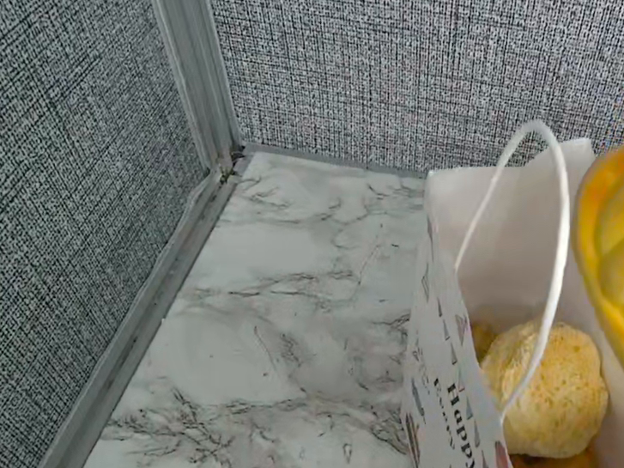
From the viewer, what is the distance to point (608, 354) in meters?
0.324

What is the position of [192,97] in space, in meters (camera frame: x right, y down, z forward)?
(-0.128, -0.149, 0.759)

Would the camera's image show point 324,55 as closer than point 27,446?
No

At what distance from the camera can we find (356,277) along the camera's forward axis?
2.038 ft

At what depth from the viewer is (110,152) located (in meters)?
0.640

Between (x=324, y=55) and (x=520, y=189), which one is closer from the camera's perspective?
(x=520, y=189)

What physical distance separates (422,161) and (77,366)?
43.5 cm

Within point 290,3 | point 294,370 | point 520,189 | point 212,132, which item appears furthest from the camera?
point 212,132

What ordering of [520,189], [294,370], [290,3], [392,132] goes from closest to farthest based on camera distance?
[520,189] → [294,370] → [290,3] → [392,132]

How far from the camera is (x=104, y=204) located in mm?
642

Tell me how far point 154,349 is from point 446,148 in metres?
0.396

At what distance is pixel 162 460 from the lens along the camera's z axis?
518 millimetres

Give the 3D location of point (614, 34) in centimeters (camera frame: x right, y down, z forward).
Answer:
(31.7, -19.8, 55.9)

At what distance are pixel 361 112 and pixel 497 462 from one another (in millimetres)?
554

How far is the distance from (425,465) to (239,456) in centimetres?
17.3

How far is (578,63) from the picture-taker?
0.592 meters

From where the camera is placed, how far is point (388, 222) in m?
0.669

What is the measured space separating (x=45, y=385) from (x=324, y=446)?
26.0cm

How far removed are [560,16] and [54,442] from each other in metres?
0.628

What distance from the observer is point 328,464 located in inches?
19.34

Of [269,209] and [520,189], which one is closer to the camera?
[520,189]

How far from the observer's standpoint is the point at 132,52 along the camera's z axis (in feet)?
2.145

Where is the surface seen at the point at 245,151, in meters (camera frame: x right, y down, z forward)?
(-0.074, -0.096, 0.799)
